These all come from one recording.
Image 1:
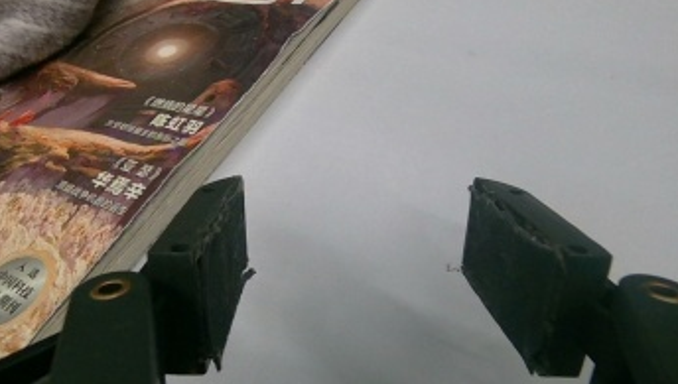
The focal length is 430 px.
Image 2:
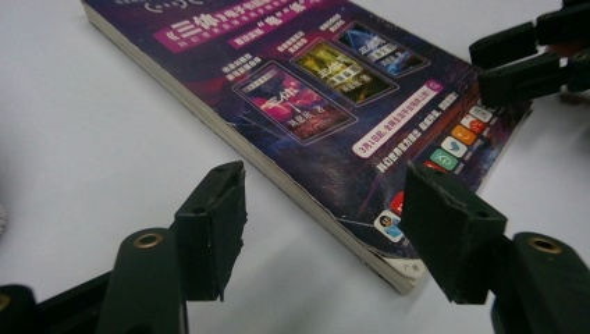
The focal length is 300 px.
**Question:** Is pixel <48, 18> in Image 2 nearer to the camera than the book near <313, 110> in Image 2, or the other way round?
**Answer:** the book near <313, 110> in Image 2

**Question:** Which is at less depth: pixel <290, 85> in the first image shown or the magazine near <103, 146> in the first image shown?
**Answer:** the magazine near <103, 146> in the first image shown

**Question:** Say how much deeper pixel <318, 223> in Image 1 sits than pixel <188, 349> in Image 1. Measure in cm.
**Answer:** roughly 7.0 cm

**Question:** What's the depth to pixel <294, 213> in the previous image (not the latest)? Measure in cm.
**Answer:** roughly 14.6 cm

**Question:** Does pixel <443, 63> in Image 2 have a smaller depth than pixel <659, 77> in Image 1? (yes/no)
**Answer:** no

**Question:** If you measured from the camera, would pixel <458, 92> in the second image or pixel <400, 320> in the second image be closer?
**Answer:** pixel <400, 320> in the second image

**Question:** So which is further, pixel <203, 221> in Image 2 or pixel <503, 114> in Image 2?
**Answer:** pixel <503, 114> in Image 2

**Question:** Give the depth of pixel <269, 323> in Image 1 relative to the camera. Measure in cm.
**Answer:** roughly 12.1 cm

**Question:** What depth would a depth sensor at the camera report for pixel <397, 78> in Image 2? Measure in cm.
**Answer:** roughly 20.7 cm

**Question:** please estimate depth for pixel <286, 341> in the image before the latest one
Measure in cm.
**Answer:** roughly 11.8 cm

